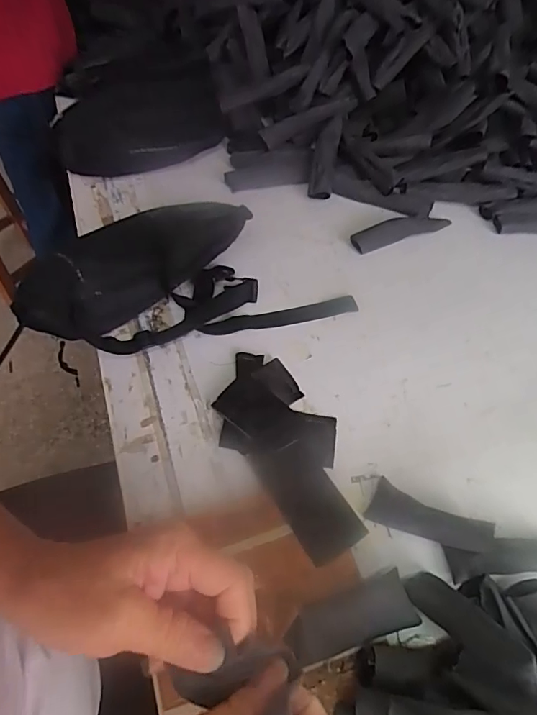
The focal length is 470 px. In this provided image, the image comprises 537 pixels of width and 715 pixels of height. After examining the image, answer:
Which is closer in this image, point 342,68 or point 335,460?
point 335,460

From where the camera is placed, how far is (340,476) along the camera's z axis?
462mm

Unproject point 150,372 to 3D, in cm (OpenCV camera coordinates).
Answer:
(-13.2, 1.7, 52.6)

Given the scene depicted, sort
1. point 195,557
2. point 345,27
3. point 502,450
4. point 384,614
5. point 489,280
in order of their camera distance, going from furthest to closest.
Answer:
point 345,27, point 489,280, point 502,450, point 384,614, point 195,557

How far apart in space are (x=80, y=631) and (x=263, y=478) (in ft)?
0.871

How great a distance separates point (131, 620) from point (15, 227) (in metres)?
1.747

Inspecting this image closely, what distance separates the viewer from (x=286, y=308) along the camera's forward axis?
22.93 inches

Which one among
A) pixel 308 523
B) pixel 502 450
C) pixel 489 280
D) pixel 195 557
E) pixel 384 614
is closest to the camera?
pixel 195 557

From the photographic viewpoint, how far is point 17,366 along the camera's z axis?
4.786ft

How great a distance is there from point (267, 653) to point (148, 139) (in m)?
0.747

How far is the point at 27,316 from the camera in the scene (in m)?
0.478

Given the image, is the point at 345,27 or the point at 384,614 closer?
the point at 384,614

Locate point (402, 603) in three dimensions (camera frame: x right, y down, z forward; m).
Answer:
(0.110, 0.202, 0.384)

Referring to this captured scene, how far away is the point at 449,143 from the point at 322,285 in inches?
13.74

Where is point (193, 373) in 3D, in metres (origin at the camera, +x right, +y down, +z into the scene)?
(-0.083, 0.018, 0.524)

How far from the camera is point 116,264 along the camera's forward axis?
0.535 meters

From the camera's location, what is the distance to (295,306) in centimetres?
58.7

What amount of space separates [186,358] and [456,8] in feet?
2.062

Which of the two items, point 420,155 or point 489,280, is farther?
point 420,155

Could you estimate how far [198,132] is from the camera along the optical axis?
2.508 ft

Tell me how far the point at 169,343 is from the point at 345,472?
0.244 meters

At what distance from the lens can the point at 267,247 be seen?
2.107 feet

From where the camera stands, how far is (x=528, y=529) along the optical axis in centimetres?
43.5
